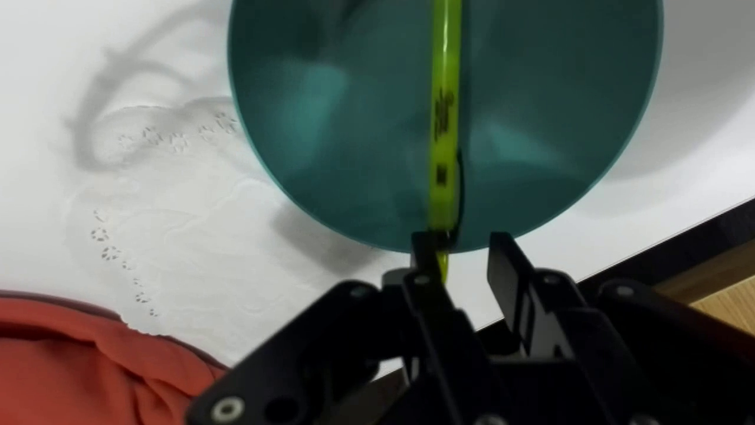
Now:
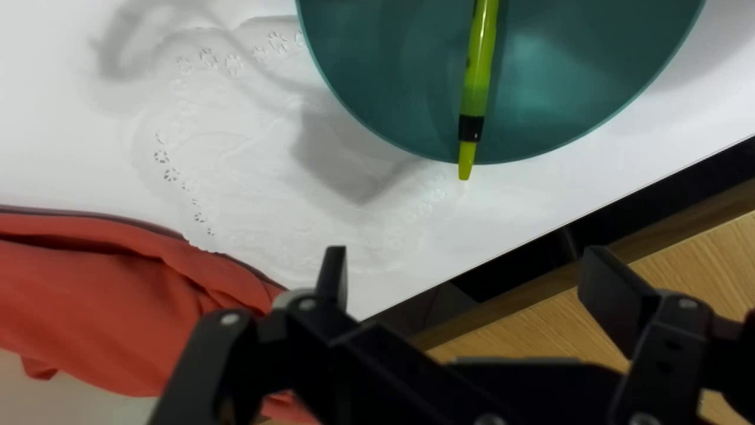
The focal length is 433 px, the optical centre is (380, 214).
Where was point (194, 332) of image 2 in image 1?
on the gripper
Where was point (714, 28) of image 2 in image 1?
[666, 118]
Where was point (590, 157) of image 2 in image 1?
[553, 238]
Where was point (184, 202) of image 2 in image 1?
[125, 281]
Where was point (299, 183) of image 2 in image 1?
[251, 263]
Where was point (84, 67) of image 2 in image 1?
[15, 142]
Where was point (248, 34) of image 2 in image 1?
[195, 114]
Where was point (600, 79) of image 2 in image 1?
[557, 170]
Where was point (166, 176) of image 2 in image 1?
[105, 254]
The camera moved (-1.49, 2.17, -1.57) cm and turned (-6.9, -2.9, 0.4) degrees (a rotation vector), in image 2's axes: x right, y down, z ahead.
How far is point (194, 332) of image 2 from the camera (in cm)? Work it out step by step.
Match in image 1: it moves with the camera, so can't triangulate
Depth by eye: about 10.3 cm
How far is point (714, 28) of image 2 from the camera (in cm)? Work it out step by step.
Match in image 1: (666, 118)
Lens distortion: small
With the camera's turn undone = (666, 118) rotated by (6.9, 2.9, -0.4) degrees = (709, 55)
Disparity in y = 55 - 28 = 27 px
Pixels from centre = 55 - 214 = -159 px
Depth = (focal length * move down - pixels from centre * move ahead) / disparity = (433 * 2.17 - (-159) * (-1.57)) / 27 = (939.61 - 249.63) / 27 = 689.98 / 27 = 25.6 cm
